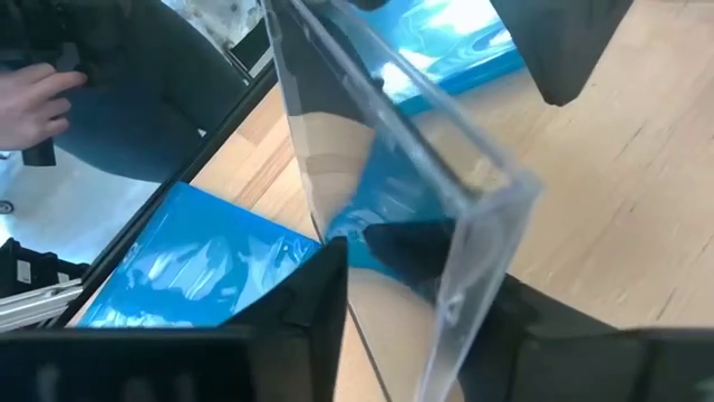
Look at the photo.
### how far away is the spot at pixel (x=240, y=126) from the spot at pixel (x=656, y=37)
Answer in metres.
0.298 metres

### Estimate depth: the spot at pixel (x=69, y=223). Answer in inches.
80.7 inches

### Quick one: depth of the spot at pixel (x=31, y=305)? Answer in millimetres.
285 millimetres

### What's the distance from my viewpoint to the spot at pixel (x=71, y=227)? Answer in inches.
79.5 inches

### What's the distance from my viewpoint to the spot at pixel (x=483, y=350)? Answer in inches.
3.0 inches

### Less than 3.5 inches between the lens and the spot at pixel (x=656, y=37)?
no

